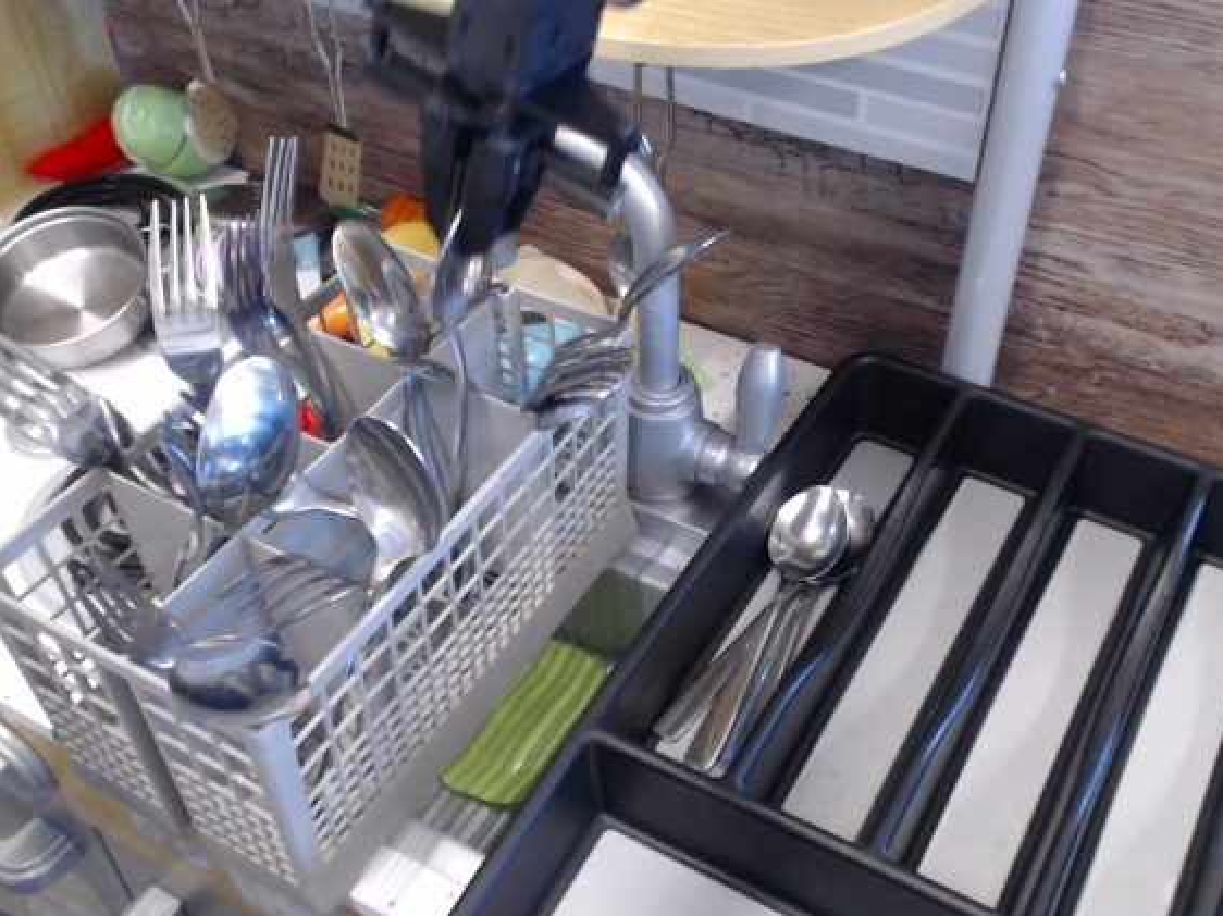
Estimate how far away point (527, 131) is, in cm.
42.0
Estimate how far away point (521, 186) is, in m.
0.43
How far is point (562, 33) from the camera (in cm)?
40.9
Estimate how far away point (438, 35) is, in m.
0.42
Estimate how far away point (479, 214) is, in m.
0.44
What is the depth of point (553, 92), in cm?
41.5
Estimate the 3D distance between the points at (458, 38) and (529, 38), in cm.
2.7
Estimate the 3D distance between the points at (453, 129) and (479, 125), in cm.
0.9
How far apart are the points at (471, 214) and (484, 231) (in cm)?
0.7
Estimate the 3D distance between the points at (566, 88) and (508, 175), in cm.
3.3
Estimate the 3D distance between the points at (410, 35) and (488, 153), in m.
0.04
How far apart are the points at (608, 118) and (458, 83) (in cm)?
5.2
